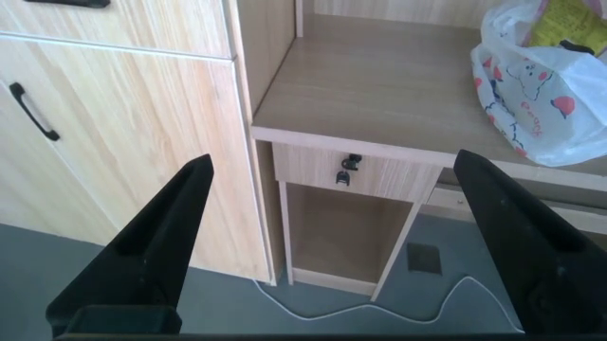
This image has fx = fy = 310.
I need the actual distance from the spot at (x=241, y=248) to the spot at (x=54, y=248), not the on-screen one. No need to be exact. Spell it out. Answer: six hundred eighty-four millimetres
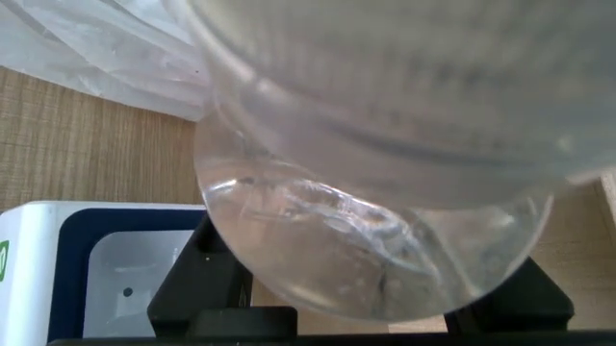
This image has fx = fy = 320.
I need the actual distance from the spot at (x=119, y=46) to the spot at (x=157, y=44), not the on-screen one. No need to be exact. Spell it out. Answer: twenty-one millimetres
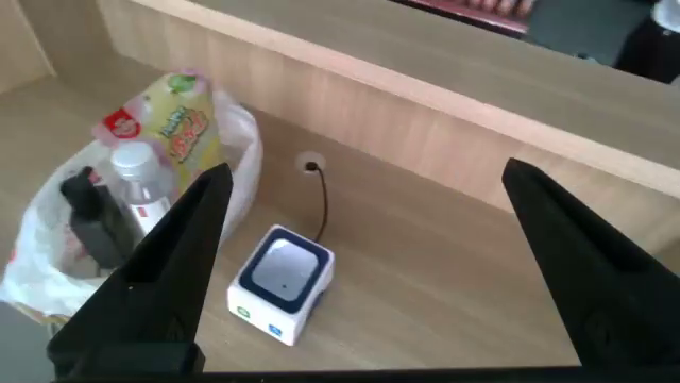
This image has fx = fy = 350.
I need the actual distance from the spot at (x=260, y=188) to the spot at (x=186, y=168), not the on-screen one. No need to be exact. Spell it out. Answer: one hundred twenty millimetres
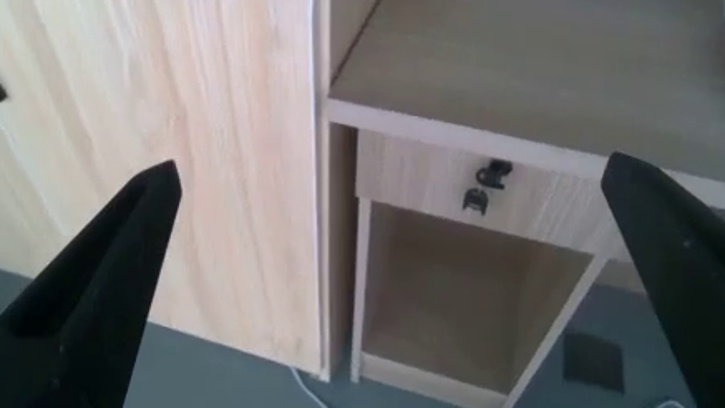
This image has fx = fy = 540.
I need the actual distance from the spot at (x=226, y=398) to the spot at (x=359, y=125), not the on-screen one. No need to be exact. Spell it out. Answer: six hundred forty-six millimetres
